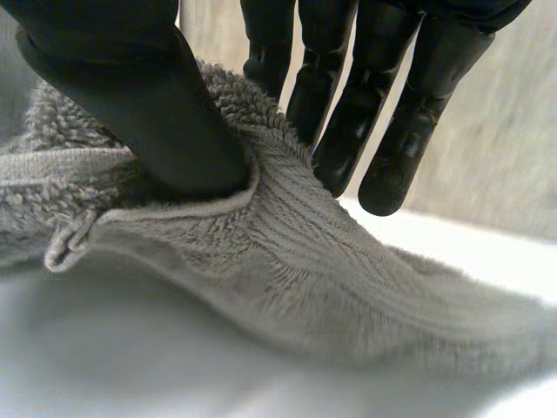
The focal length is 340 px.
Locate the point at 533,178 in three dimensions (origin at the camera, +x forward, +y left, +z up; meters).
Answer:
(0.485, -0.369, 0.040)

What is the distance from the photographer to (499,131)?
1.635 ft

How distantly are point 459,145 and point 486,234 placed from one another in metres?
0.143

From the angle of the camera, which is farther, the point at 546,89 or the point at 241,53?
the point at 241,53

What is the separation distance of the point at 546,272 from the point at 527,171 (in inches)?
6.41

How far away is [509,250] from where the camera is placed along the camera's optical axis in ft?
1.446

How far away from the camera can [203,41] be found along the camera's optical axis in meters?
0.797

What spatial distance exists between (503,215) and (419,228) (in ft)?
0.449

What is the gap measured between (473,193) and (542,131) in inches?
4.79

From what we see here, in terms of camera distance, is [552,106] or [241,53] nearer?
[552,106]

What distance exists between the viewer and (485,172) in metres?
0.518

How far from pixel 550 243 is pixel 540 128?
15.9 centimetres

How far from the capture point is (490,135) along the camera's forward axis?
0.506m

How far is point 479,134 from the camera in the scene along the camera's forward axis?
0.513 metres

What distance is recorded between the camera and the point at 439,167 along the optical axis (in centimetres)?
55.5

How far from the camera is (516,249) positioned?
0.444 meters

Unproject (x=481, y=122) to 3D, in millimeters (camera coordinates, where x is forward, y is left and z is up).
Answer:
(508, -309, 125)

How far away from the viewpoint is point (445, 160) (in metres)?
0.548

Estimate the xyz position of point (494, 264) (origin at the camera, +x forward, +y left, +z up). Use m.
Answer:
(0.409, -0.264, -0.070)

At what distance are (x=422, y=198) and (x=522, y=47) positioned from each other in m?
0.251
